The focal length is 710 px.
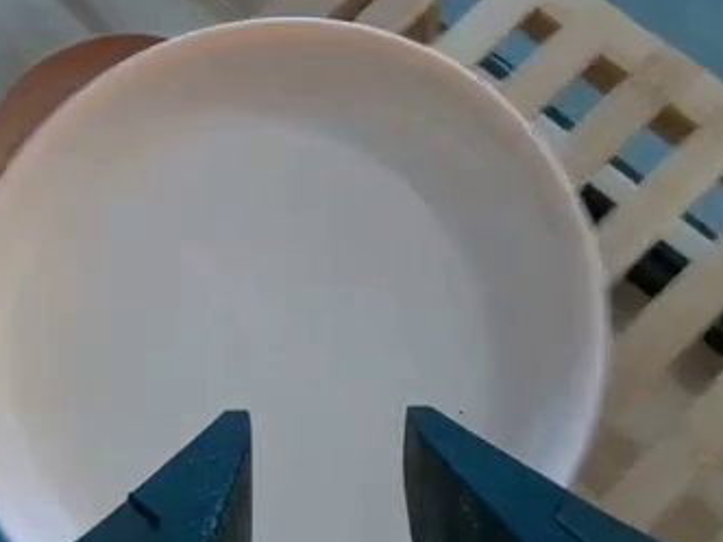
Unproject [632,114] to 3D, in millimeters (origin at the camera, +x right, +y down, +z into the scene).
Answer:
(84, -49, 239)

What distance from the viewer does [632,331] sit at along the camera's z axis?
21.7 cm

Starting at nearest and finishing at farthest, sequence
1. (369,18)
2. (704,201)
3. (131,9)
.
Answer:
(704,201), (369,18), (131,9)

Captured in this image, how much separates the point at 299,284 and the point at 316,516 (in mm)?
68

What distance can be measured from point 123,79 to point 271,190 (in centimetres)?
5.7

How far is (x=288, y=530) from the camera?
0.186 meters

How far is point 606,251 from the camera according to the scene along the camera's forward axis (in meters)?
0.225

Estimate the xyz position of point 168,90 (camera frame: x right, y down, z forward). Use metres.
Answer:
(-0.061, -0.057, 0.220)

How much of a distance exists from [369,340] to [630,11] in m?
1.419

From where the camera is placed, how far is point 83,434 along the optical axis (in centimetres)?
19.8

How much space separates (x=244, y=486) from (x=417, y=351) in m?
0.125

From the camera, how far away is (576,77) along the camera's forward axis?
244mm

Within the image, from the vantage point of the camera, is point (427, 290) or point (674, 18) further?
point (674, 18)

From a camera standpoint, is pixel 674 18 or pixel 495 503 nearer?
pixel 495 503

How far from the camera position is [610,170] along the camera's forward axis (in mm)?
238

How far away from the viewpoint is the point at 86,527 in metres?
0.186

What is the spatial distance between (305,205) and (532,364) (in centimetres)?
8.1

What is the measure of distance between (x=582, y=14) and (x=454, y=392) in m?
0.137

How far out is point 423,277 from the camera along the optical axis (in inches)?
8.28

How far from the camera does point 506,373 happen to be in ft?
0.651

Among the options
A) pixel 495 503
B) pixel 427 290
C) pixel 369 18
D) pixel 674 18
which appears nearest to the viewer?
pixel 495 503

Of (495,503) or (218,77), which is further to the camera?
(218,77)

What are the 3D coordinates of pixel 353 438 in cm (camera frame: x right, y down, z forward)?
(-0.2, 4.7, 19.6)
